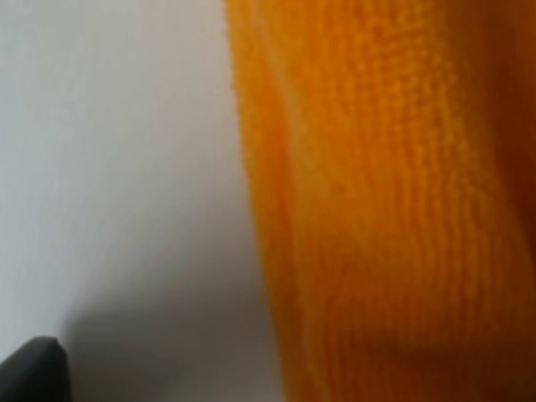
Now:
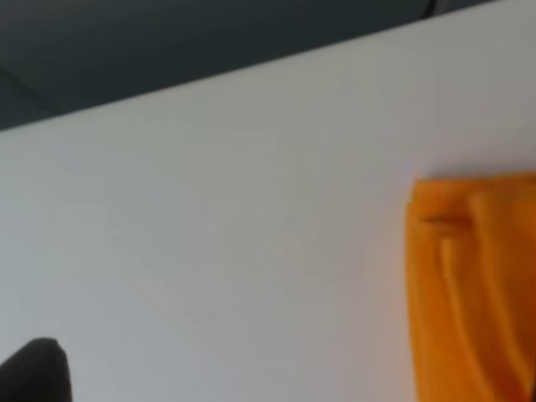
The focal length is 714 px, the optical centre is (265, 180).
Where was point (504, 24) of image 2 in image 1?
out of view
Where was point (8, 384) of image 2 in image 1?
on the gripper
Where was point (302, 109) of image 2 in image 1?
out of view
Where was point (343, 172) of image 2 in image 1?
out of view
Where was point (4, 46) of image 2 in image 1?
out of view
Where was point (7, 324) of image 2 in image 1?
out of view
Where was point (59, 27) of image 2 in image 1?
out of view
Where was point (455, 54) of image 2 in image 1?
out of view
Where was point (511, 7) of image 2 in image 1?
out of view
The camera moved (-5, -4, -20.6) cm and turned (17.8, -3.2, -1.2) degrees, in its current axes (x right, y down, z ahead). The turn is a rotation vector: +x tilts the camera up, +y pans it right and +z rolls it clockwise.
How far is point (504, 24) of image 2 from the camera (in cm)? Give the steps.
Match in image 1: out of view, so can't triangulate
Depth: about 34.6 cm
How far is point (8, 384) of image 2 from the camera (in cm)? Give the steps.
Match in image 1: it moves with the camera, so can't triangulate
Depth: about 9.1 cm
